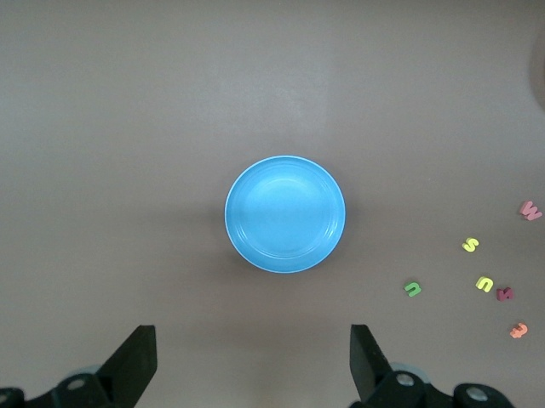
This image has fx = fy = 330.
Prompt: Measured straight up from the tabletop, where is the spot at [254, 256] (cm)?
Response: Its height is 1.5 cm.

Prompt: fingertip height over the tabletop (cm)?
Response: I'd estimate 40.2 cm.

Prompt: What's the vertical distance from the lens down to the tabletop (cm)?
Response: It's 55.2 cm up.

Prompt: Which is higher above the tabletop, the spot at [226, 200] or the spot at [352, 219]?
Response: The spot at [226, 200] is higher.

